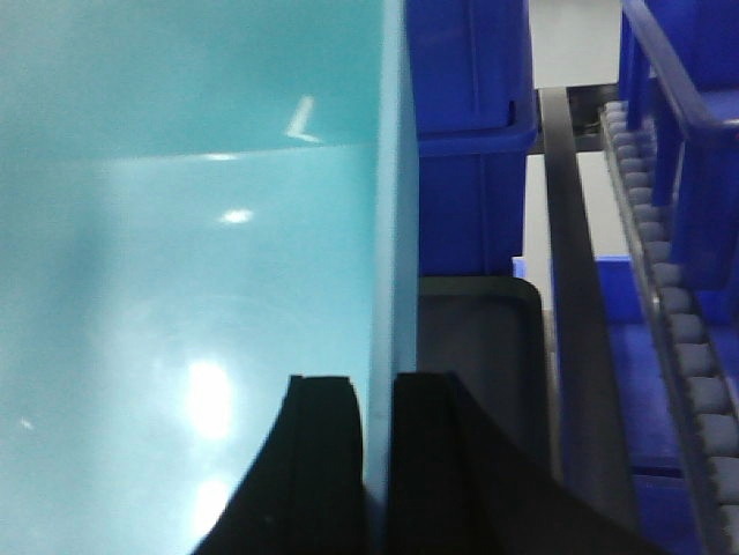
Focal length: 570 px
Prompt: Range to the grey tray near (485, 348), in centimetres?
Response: It's about 48.6 centimetres away.

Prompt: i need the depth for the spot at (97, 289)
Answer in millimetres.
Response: About 232 millimetres from the camera.

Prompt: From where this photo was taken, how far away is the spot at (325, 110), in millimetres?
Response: Roughly 254 millimetres.

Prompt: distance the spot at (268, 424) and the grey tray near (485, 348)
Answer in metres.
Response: Roughly 0.304 metres.

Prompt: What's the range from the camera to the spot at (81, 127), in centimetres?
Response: About 25.7 centimetres.

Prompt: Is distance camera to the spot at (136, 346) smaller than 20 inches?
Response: Yes.

